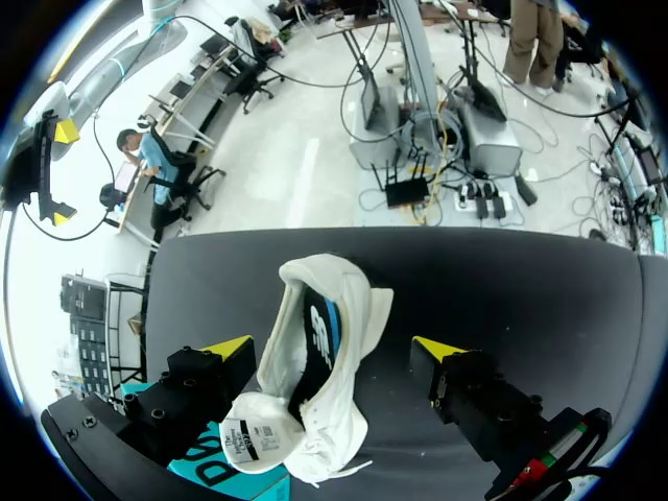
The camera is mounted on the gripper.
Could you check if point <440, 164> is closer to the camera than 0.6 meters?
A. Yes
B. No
B
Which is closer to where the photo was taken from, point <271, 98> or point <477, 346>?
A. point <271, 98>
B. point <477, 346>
B
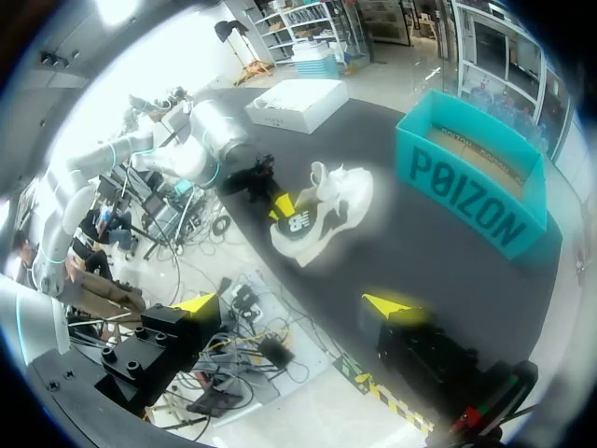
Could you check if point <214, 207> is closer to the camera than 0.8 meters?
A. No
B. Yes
A
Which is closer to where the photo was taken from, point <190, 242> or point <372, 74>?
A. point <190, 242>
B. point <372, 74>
A
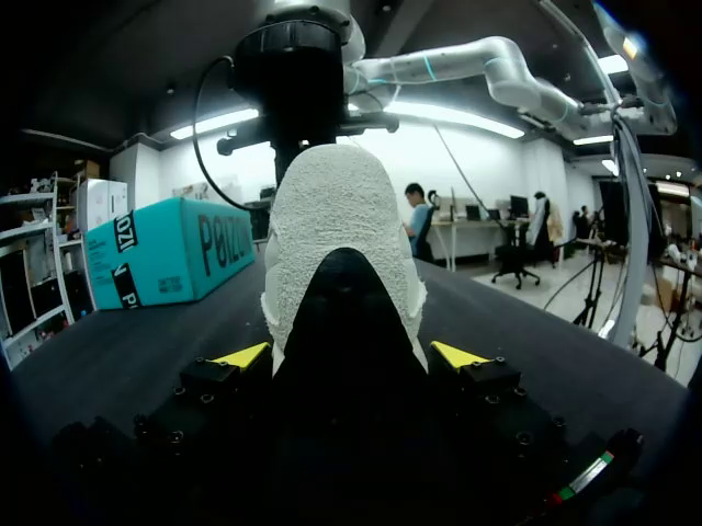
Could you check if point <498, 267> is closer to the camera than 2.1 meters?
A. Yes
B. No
B
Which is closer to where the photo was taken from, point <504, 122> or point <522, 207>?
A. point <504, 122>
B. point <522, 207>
A
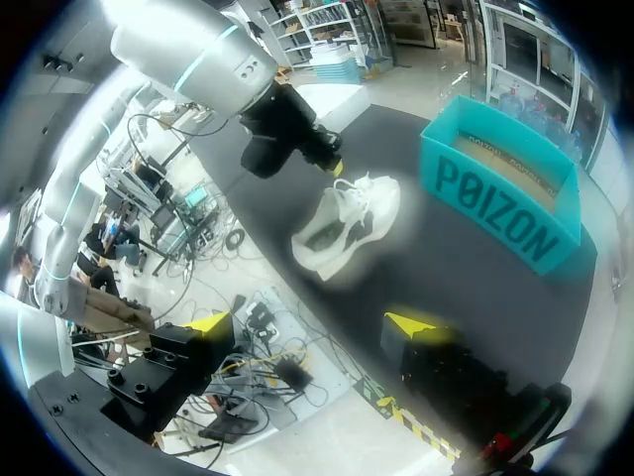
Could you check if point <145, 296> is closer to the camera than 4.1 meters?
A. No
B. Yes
B
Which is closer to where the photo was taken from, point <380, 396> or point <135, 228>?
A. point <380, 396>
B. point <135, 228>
A
